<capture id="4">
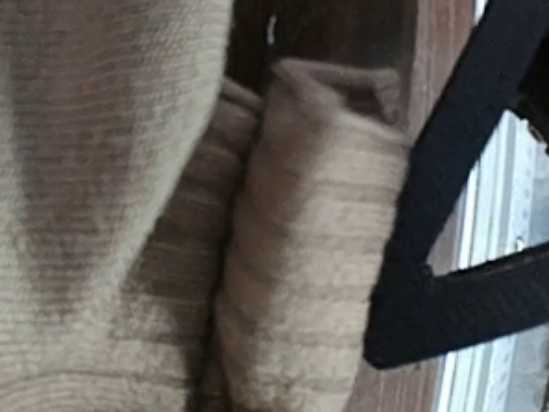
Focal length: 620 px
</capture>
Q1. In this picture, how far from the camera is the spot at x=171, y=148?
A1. 6.6 cm.

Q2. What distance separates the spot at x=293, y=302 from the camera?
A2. 8.4 cm.

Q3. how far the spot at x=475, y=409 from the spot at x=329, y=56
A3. 21.6 cm.

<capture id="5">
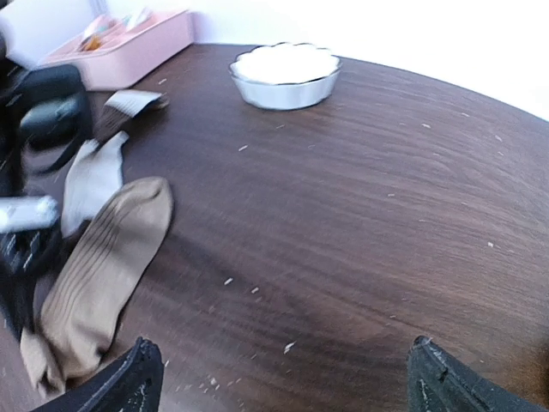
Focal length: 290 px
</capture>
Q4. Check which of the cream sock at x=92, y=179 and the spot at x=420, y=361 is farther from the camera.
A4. The cream sock at x=92, y=179.

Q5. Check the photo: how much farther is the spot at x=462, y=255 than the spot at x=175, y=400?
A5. 5.4 cm.

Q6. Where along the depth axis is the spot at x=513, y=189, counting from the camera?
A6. 25.1 cm.

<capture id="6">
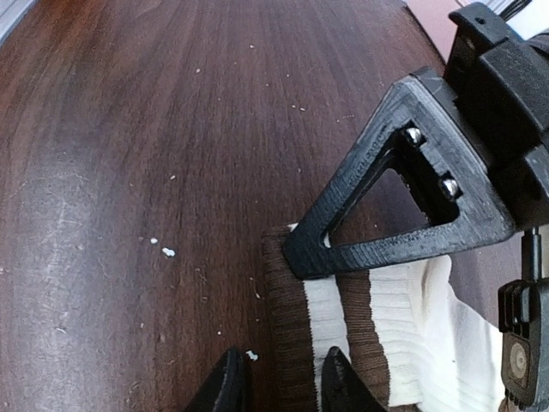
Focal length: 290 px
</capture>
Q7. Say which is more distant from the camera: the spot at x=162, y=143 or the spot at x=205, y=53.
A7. The spot at x=205, y=53.

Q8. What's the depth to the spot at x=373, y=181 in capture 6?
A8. 10.8 cm.

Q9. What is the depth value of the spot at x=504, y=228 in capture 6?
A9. 6.8 cm.

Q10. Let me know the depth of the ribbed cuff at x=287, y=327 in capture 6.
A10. 10.8 cm.

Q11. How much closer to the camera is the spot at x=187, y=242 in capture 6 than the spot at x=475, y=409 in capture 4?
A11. 16.9 cm.

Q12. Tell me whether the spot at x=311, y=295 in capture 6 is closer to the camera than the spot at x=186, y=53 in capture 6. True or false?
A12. True.

